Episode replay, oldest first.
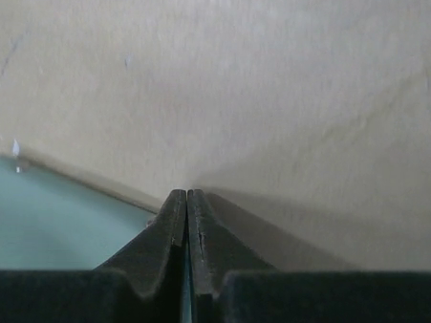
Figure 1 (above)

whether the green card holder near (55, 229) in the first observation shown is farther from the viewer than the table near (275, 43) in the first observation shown yes
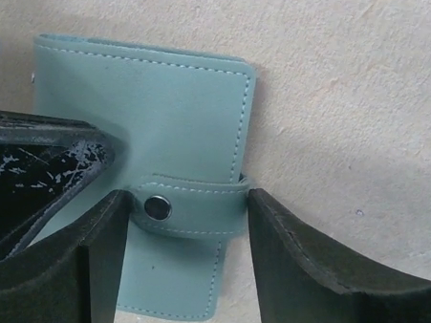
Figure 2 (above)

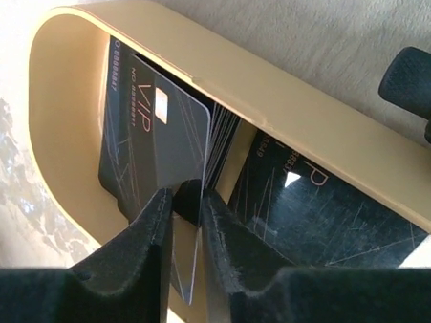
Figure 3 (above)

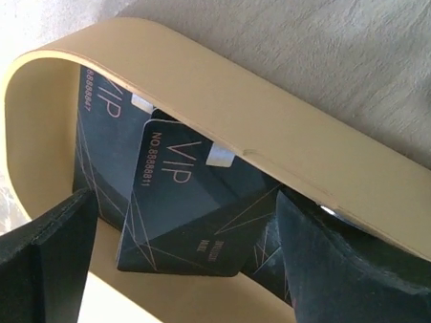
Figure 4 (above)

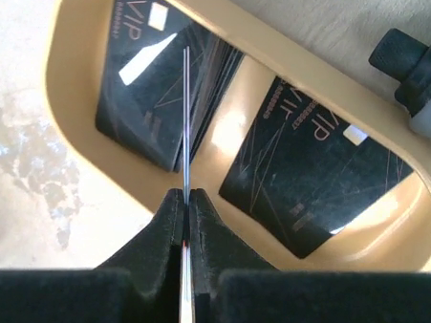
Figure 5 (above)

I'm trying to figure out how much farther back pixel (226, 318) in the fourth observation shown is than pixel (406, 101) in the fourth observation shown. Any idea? 0.053 metres
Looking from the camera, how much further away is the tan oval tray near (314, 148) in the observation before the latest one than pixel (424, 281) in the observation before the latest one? 0.041 metres
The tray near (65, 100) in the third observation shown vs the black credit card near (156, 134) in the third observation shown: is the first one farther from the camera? yes
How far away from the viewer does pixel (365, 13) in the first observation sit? 0.113 metres
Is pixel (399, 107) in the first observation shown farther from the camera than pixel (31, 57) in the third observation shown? no
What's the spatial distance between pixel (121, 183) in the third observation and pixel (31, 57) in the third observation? 0.066 metres
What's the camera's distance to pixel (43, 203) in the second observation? 0.121 metres
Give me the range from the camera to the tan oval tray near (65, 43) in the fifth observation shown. 0.200 metres
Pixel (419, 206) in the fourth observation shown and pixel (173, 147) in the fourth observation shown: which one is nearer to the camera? pixel (419, 206) in the fourth observation shown
